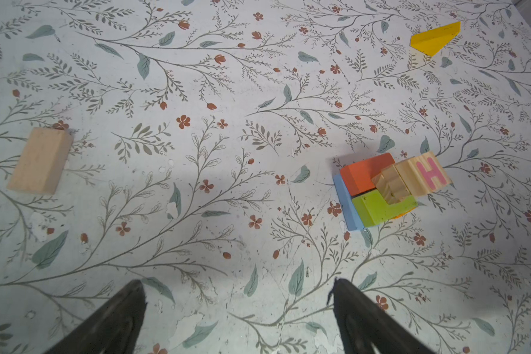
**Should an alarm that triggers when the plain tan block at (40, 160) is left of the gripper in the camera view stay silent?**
no

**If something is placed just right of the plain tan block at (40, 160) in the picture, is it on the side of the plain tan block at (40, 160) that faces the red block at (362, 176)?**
yes

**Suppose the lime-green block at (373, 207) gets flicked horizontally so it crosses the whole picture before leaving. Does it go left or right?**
left

